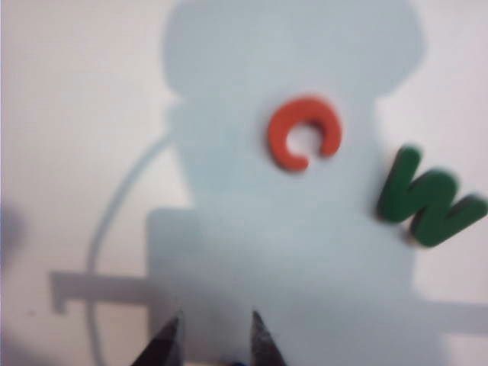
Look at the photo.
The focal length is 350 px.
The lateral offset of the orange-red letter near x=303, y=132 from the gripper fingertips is 3 centimeters to the right.
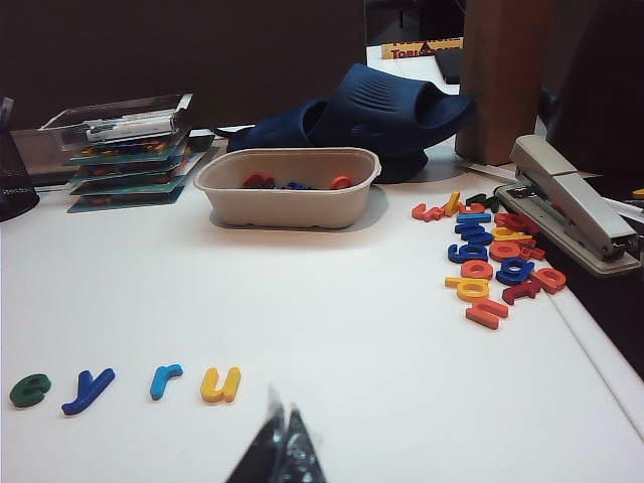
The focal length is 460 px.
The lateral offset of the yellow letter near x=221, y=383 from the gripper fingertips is 6 centimeters to the left.
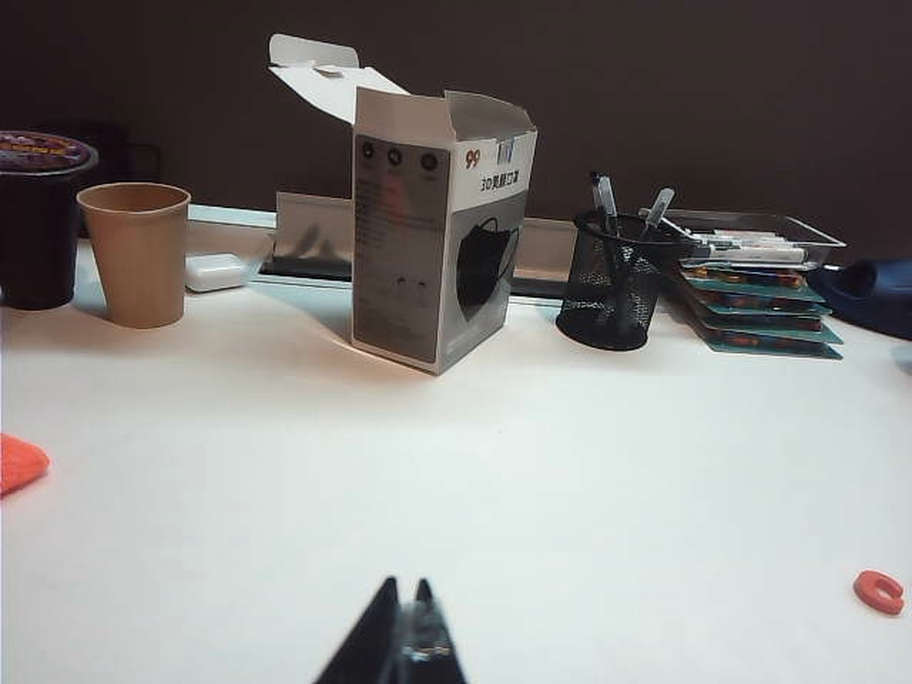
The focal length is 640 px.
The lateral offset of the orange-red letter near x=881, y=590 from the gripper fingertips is 22 centimeters to the right.
